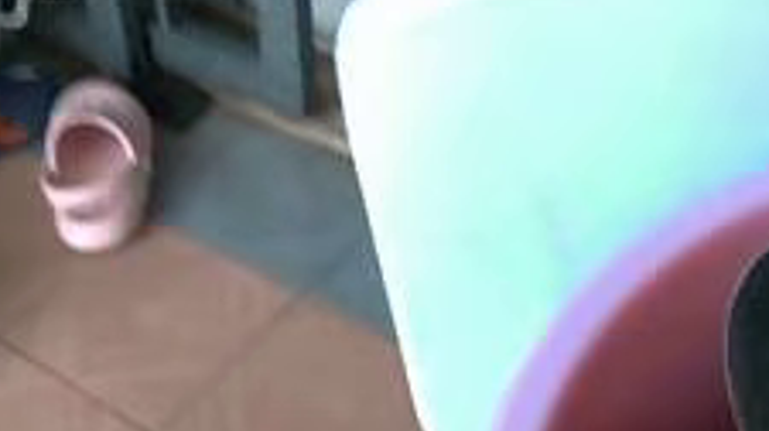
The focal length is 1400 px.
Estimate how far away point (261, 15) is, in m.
1.247
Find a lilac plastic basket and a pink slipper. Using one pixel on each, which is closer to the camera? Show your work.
Lilac plastic basket: pixel (623, 381), depth ≈ 34.8 cm
Pink slipper: pixel (100, 124), depth ≈ 124.7 cm
Depths: 34.8 < 124.7
Closer: lilac plastic basket
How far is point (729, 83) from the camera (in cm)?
38.8
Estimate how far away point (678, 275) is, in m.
0.350
